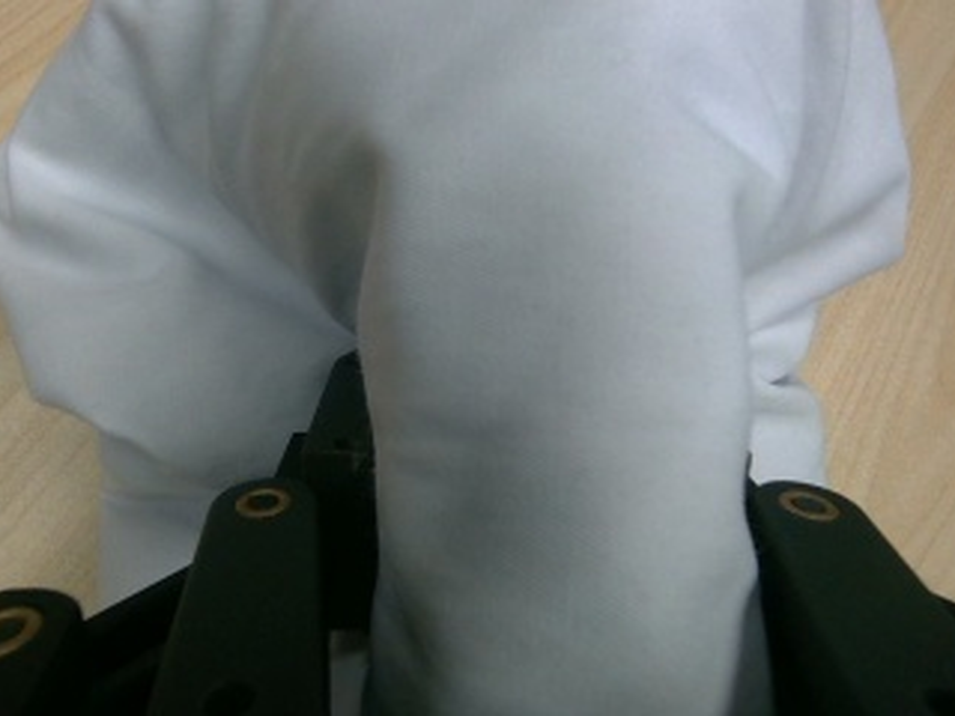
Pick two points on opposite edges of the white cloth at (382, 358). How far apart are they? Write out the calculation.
True size ≈ 13.3 cm
Edge pixels: (25, 358), (801, 358)
Size in the image = 801 − 25 = 776 px
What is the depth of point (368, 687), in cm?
7.1
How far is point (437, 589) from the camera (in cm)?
6.2
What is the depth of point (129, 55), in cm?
9.6
